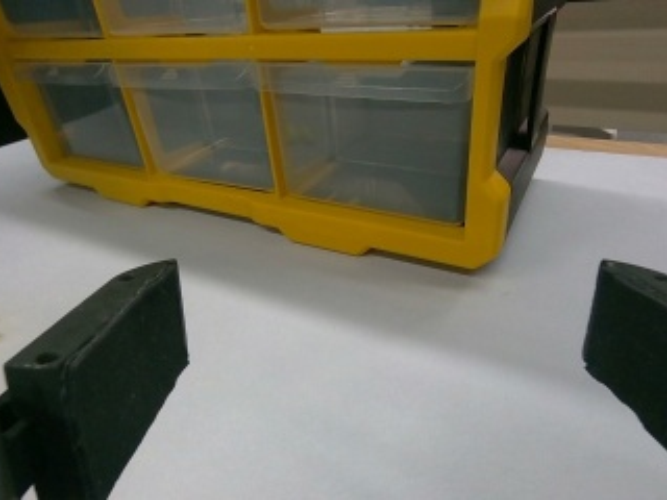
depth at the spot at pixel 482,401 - 17.1cm
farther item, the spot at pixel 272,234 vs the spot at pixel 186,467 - The spot at pixel 272,234
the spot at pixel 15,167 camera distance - 47.4cm
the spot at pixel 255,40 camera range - 23.5cm
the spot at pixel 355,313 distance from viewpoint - 22.2cm
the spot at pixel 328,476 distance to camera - 15.2cm
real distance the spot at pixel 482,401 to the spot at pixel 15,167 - 51.1cm
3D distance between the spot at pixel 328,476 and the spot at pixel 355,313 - 8.4cm
